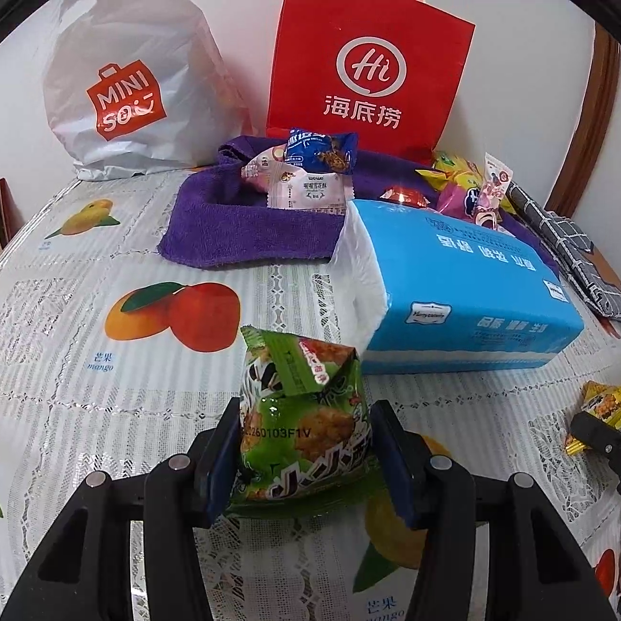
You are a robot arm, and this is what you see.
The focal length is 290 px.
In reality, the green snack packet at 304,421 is 4.2 cm wide.
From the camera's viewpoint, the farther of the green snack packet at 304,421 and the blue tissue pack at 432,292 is the blue tissue pack.
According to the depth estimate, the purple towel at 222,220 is 16.7 cm from the camera.
